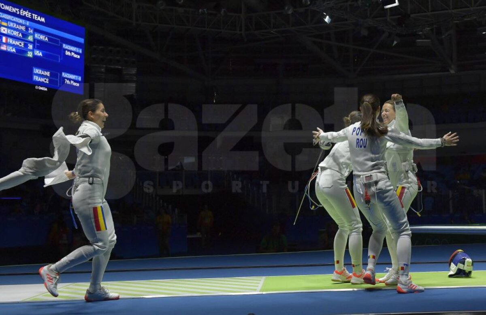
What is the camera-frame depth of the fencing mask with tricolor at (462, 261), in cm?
619.1
